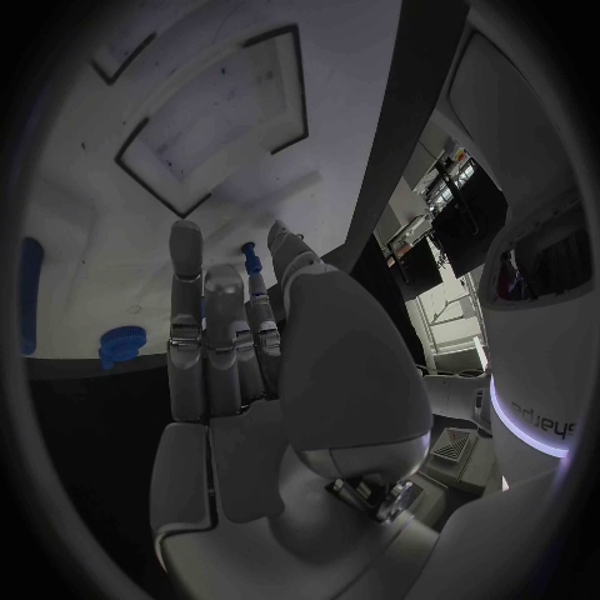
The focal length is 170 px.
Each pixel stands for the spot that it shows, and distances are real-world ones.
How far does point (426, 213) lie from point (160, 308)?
1799 millimetres

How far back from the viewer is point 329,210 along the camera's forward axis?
161mm

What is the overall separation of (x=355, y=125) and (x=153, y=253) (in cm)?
15.2

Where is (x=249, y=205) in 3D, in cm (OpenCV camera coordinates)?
(-3.2, -5.1, 10.5)

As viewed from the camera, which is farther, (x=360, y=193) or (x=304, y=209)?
(x=360, y=193)

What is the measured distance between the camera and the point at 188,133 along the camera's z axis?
0.129 ft

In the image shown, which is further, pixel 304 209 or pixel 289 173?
pixel 304 209

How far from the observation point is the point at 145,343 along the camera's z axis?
0.531ft

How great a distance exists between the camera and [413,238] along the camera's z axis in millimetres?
1670

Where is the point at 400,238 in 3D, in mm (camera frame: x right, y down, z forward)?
(1053, -493, 1456)

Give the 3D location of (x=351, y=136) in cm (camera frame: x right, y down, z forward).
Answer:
(3.9, -9.0, 9.1)

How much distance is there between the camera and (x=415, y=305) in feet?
9.47

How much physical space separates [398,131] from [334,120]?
0.08m

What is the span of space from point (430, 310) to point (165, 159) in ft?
12.87

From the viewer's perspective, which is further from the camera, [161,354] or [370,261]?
[370,261]

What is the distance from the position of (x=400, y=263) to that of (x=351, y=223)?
1465 millimetres

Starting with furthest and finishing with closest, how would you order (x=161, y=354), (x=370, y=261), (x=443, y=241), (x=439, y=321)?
(x=439, y=321)
(x=370, y=261)
(x=443, y=241)
(x=161, y=354)

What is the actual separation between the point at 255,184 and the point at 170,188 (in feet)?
0.18

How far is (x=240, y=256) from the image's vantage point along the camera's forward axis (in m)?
0.15

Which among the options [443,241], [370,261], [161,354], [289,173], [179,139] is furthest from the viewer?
[370,261]

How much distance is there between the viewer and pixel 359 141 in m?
0.10

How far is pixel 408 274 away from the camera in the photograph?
1439 mm

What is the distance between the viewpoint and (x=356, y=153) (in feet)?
0.35
